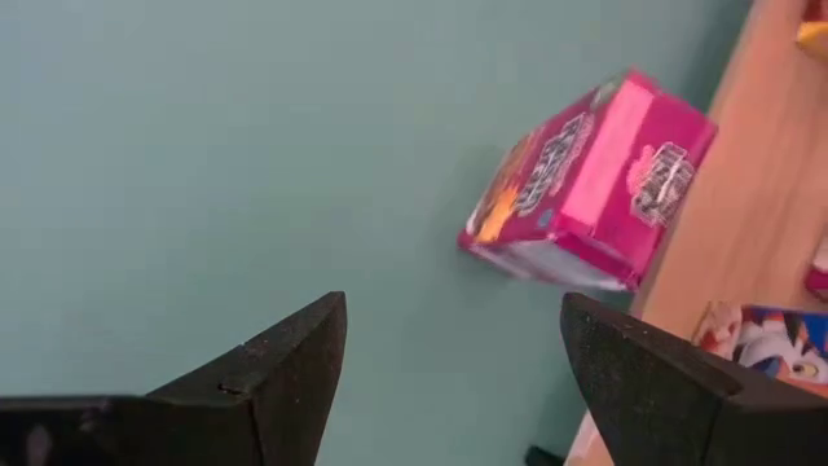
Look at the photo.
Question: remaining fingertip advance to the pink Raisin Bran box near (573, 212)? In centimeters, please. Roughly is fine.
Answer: 4 cm from the fingertips.

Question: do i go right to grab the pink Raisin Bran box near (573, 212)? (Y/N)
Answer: Y.

